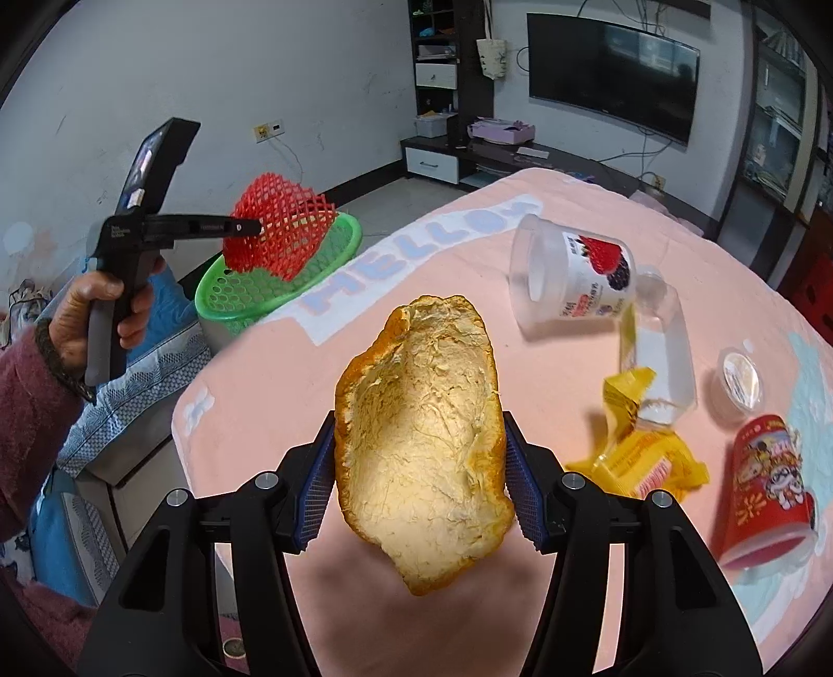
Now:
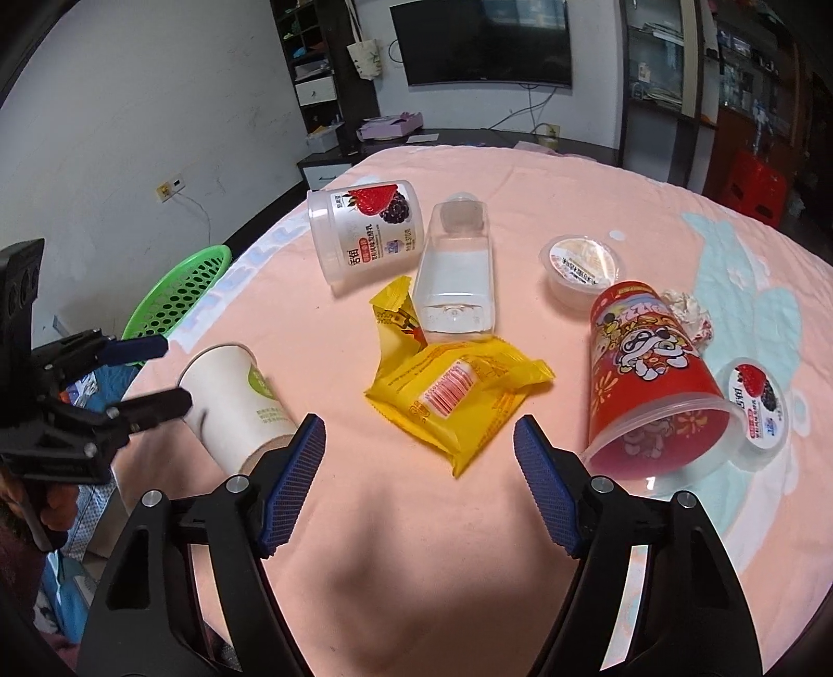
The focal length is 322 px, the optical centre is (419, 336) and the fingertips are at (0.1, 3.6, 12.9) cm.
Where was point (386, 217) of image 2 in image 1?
[611, 281]
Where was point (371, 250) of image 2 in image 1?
[585, 308]
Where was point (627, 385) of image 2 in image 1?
[771, 509]
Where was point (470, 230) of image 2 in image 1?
[649, 306]
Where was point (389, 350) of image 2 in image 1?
[610, 432]
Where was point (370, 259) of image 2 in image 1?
[578, 315]
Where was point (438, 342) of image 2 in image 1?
[639, 430]
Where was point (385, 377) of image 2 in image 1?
[604, 461]
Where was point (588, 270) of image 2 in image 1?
[742, 387]
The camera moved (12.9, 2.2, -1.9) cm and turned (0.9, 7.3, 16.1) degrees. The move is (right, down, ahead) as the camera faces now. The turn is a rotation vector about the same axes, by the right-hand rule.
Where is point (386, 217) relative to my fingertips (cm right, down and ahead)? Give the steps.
In image 1: (611, 281)
Lens distortion: too large to triangulate
Depth by eye: about 24.8 cm
Right of the camera: about -2.7 cm
Down from the camera: about -9.6 cm
Offset = (right, down, depth) - fingertips = (-2.7, -9.6, 24.8) - (0.1, 3.6, 12.9) = (-2.8, -13.2, 11.9) cm
Between the fingers? no
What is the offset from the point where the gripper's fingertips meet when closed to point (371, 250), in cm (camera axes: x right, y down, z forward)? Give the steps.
In image 1: (585, 308)
Lens distortion: too large to triangulate
Depth by eye: about 25.8 cm
Right of the camera: about -4.0 cm
Down from the camera: about -7.1 cm
Offset = (right, down, depth) - fingertips = (-4.0, -7.1, 25.8) - (0.1, 3.6, 12.9) = (-4.1, -10.7, 12.9) cm
Between the fingers? no
